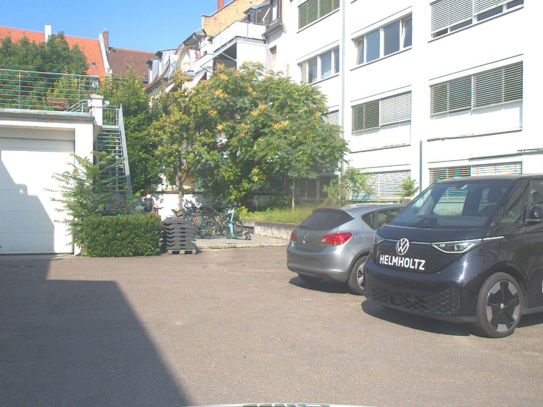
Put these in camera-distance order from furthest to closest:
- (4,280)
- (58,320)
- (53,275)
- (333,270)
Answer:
(53,275) > (4,280) > (333,270) > (58,320)

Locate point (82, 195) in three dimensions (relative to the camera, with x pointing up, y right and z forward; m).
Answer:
(0.23, -5.65, 16.22)

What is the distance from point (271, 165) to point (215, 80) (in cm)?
440

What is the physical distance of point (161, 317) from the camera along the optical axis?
704 cm

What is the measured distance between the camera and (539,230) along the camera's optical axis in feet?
22.0

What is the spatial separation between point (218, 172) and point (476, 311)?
19976mm

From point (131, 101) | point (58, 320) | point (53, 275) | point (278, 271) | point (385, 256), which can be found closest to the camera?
point (58, 320)

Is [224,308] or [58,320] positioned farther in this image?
[224,308]

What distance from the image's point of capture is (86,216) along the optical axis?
15.7m

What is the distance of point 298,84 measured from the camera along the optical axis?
26.2 meters

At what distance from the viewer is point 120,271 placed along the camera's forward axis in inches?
472

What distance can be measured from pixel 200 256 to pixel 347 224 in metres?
7.00

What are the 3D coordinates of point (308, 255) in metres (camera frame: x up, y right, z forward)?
(-0.85, 0.64, 9.43)

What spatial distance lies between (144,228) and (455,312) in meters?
10.3

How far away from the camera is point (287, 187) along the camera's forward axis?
2630cm

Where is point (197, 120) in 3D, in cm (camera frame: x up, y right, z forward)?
(375, -354, 2592)

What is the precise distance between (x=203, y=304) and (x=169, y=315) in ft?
3.09

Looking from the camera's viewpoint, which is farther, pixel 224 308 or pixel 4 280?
pixel 4 280

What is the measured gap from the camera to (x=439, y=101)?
70.7 feet

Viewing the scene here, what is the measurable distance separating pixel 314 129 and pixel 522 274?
55.6 feet

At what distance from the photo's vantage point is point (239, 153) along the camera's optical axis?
960 inches

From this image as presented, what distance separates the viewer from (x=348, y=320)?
7191 millimetres

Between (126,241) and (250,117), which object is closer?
(126,241)
